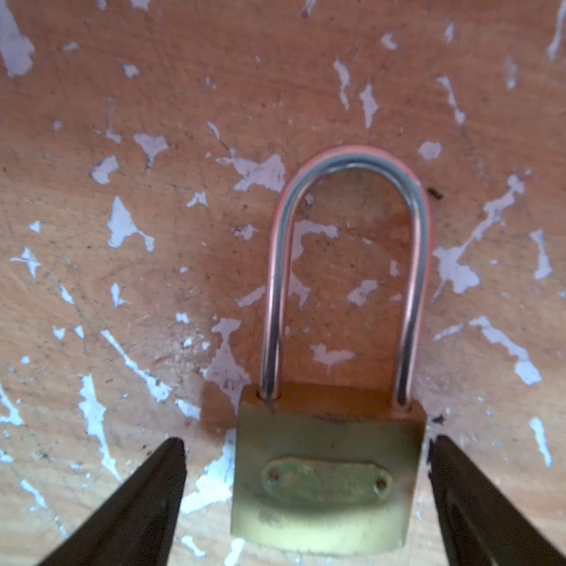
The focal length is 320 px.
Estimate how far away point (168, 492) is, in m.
0.085
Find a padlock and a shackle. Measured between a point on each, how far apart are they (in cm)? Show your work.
Padlock: pixel (327, 454), depth ≈ 9.3 cm
Shackle: pixel (342, 158), depth ≈ 8.9 cm
Offset across the image ≈ 8.0 cm
Depth offset = 9.3 − 8.9 = 0.4 cm
Total distance = √(offset across the image² + depth offset²) = √(8.0² + 0.4²) = 8.0 cm
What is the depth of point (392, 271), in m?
0.100
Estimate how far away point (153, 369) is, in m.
0.105
